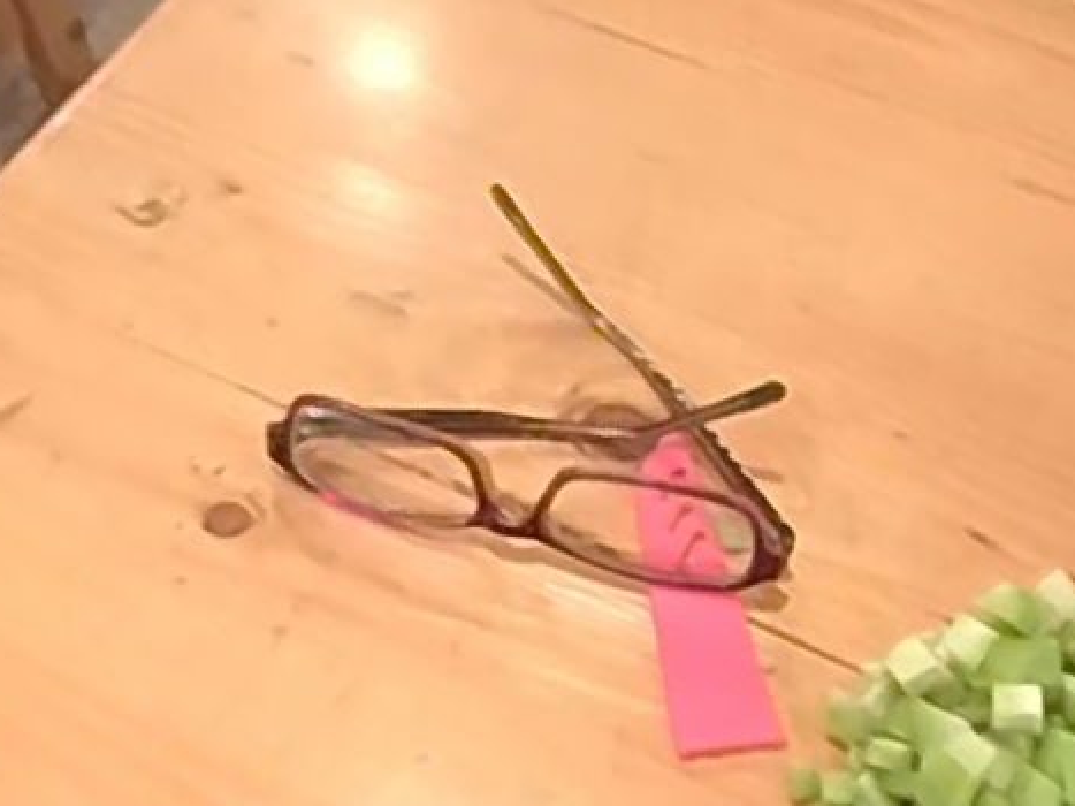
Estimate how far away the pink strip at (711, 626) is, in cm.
35.8
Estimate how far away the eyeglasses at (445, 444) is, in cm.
36.8
